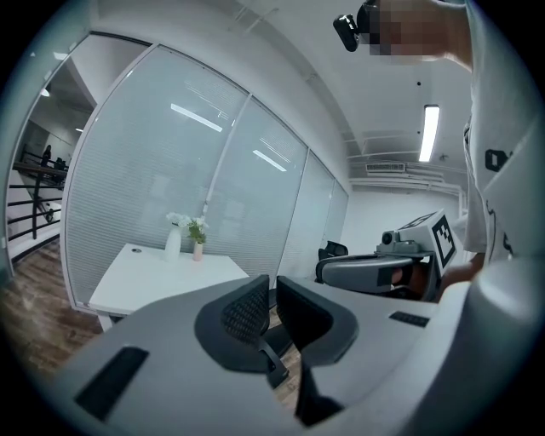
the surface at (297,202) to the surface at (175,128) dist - 145.6 centimeters
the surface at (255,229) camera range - 127.0 centimeters
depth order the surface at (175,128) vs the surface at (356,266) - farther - the surface at (175,128)
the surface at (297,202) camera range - 163.2 centimeters
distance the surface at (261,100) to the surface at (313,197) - 143.5 centimeters
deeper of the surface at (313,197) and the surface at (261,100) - the surface at (313,197)
